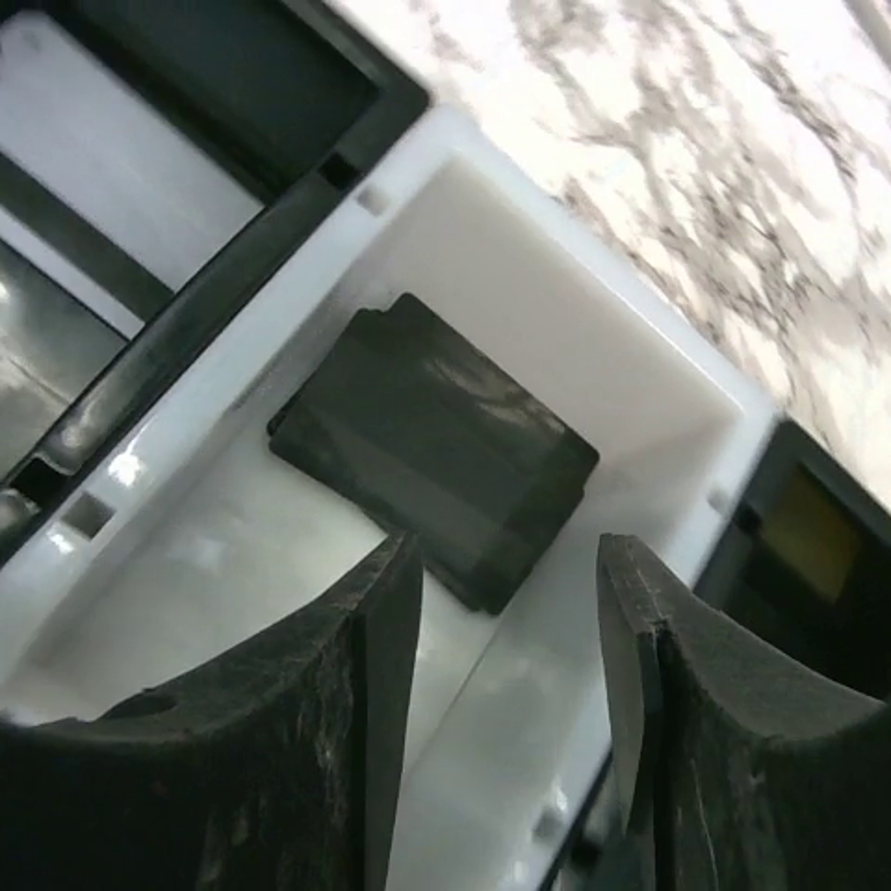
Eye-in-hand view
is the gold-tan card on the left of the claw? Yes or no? No
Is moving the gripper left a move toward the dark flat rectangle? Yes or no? Yes
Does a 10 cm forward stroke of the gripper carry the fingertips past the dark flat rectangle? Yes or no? Yes
